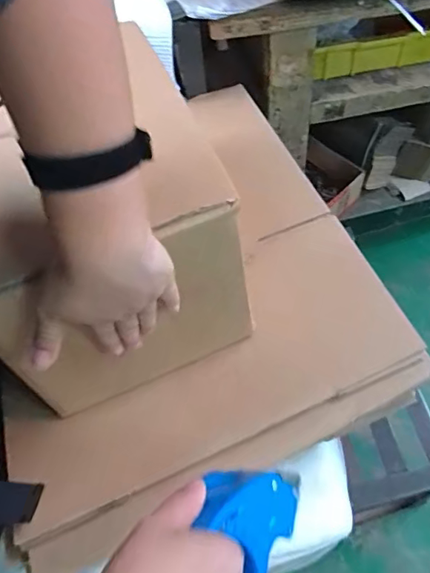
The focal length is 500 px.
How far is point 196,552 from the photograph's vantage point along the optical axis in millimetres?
311

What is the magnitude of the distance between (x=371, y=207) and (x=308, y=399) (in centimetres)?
79.5

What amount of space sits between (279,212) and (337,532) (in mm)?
391

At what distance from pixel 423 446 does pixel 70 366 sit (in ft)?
2.190

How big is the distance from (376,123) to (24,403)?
0.883 meters

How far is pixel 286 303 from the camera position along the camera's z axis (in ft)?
1.977

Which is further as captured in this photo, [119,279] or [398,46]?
[398,46]

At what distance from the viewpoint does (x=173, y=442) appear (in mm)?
536

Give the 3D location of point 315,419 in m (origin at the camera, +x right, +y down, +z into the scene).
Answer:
(0.109, 0.134, 0.547)

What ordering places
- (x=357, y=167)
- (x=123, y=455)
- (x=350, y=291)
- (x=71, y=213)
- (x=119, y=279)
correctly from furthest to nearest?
(x=357, y=167) → (x=350, y=291) → (x=123, y=455) → (x=119, y=279) → (x=71, y=213)

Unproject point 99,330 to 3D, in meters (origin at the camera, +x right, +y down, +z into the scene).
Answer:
(-0.092, 0.032, 0.432)

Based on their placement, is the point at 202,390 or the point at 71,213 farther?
the point at 202,390

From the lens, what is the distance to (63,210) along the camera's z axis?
0.304m

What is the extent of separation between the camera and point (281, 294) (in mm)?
609

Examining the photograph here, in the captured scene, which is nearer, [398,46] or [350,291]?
[350,291]

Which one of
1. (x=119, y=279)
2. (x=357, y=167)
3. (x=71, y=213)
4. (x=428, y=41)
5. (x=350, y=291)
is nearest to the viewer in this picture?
(x=71, y=213)

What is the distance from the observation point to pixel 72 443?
1.796 feet

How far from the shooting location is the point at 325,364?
56.6 centimetres

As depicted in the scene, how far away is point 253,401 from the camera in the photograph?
1.829 feet

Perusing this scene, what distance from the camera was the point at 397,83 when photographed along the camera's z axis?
0.913 m

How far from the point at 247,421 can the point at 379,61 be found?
2.454ft

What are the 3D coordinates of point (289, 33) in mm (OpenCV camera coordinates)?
(124, -418, 752)

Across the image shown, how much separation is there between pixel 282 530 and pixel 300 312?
0.244 metres
